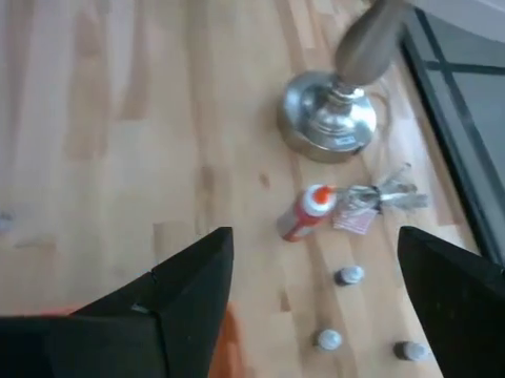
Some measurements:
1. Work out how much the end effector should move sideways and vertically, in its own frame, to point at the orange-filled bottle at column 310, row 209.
Move 0.006 m right and 0.074 m down.
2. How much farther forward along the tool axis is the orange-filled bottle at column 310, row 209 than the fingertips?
0.193 m in the pointing direction.
